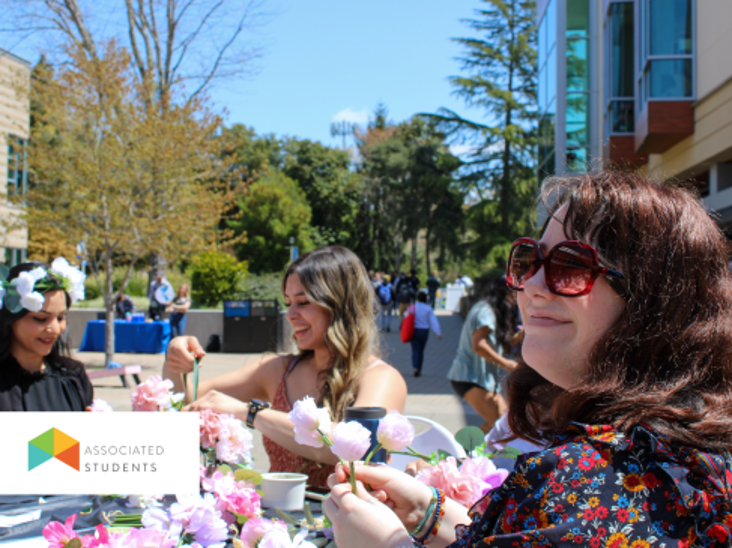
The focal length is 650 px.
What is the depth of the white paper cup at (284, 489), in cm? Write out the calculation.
Endpoints: (260, 485), (306, 485)
Real size ≈ 14.1 cm
Apparent size = 306 - 260 = 46 px
Distance from the camera = focal length * real size / apparent size = 650 * 14.1 / 46 = 199.2 cm
